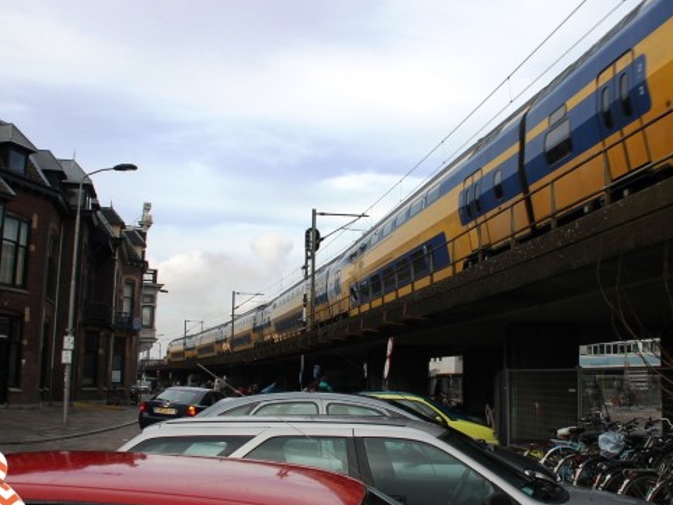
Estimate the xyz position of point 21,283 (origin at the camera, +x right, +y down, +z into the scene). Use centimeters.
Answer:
(-1278, 125, 3098)

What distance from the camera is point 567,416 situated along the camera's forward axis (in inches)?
560

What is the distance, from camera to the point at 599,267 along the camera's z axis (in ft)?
33.0

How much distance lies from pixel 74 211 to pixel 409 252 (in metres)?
21.0

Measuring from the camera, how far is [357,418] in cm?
554

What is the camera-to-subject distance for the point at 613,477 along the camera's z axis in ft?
28.2

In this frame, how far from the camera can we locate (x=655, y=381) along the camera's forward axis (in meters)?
11.8

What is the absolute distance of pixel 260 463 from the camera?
3.13 meters

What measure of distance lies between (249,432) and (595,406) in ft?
28.5

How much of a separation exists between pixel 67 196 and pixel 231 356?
17947mm

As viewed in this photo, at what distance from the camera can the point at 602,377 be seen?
12.1 meters

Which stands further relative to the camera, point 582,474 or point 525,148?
point 525,148

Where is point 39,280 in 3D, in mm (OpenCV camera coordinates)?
(-12454, 1178, 31996)

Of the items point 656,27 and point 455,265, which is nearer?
point 656,27

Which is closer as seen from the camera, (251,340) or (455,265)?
(455,265)

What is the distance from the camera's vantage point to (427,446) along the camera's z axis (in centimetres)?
508

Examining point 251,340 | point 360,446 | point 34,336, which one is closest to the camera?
point 360,446

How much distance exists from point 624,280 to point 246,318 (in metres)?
54.7

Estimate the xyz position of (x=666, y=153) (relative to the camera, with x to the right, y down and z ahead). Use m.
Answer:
(4.67, -1.40, 10.33)

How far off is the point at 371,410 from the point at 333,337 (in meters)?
18.5

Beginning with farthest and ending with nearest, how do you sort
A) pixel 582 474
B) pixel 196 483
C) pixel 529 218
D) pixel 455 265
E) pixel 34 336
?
pixel 34 336 → pixel 455 265 → pixel 529 218 → pixel 582 474 → pixel 196 483

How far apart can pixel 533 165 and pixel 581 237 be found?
4810 mm

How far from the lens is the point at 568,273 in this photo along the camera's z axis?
432 inches
